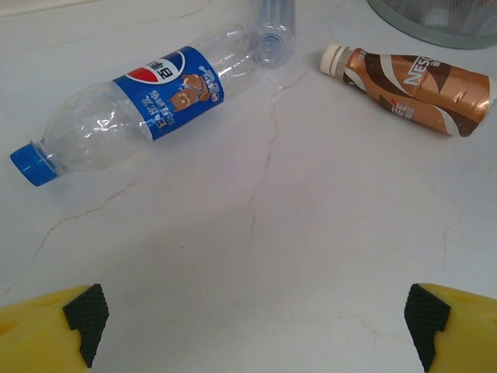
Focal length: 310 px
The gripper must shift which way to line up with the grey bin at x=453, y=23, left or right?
Should be right.
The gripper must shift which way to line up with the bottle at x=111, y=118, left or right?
Should be left.
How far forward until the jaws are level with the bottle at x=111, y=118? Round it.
Approximately 0.17 m.
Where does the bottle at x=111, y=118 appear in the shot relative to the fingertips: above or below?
In the shot, the bottle at x=111, y=118 is above the fingertips.
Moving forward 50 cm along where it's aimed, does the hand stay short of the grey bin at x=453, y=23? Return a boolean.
false
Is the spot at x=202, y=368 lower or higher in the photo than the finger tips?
In the photo, the spot at x=202, y=368 appears lower than the finger tips.
